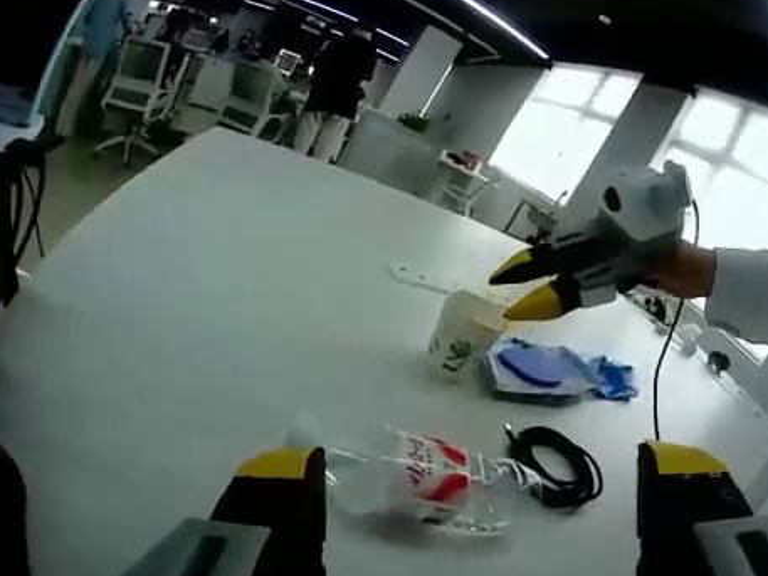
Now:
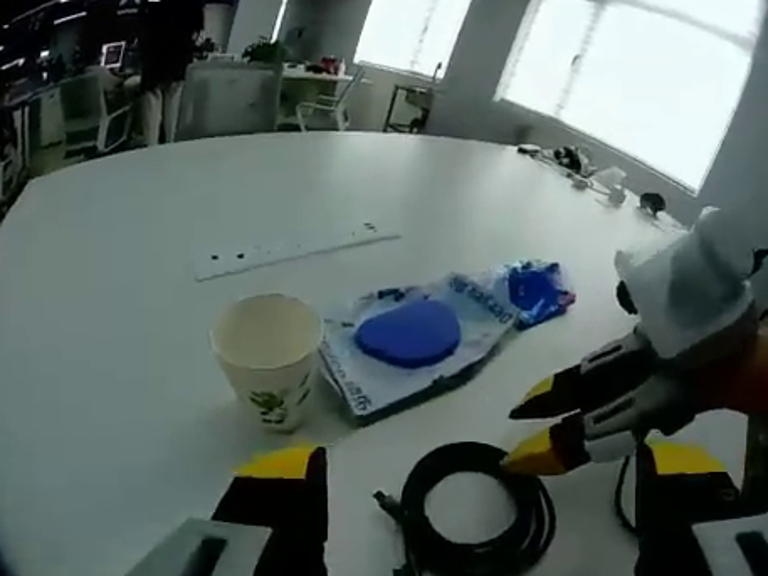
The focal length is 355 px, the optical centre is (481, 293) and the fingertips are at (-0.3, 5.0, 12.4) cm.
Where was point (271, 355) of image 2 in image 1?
[482, 318]
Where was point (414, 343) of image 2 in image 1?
[534, 370]
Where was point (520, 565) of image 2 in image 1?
[578, 501]
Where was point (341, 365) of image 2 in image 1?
[491, 362]
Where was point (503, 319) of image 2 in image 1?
[590, 381]
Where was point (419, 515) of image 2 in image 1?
[527, 450]
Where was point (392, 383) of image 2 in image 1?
[519, 385]
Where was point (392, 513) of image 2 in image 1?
[514, 438]
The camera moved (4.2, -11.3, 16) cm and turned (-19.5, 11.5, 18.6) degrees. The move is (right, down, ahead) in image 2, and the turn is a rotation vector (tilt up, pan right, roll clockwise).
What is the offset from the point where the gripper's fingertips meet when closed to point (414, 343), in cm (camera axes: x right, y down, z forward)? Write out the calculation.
Same point in image 1: (534, 370)
Lens distortion: small
With the camera's turn undone = (534, 370) rotated by (19.5, -11.5, -18.6) degrees = (465, 240)
Disparity in y = 240 - 343 = -103 px
Pixels from centre = 240 - 293 = -53 px
Depth = (focal length × move down - pixels from centre × move ahead) / disparity = (355 × (-11.3) - (-53) × 16) / (-103) = (-4011.5 - (-848)) / (-103) = -3163.5 / (-103) = 30.7 cm
Right of the camera = (x - centre x) × depth / focal length = (414 - 481) × 30.7 / 355 = -5.8 cm
Down from the camera = (y - centre y) × depth / focal length = (343 - 293) × 30.7 / 355 = 4.3 cm
From the fingertips = (right, down, depth) - fingertips = (-5.8, 4.3, 30.7) - (-0.3, 5.0, 12.4) = (-5.5, -0.7, 18.3) cm
Between the fingers? no
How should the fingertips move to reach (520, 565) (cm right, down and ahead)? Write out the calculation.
Same point in image 1: (578, 501)
Lens distortion: too large to triangulate
Estimated depth ≈ 17.7 cm
Right of the camera ≈ 2.5 cm
Down from the camera ≈ 17.4 cm
From the fingertips = (right, down, depth) - fingertips = (2.5, 17.4, 17.7) - (-0.3, 5.0, 12.4) = (2.8, 12.4, 5.3) cm
Between the fingers? no
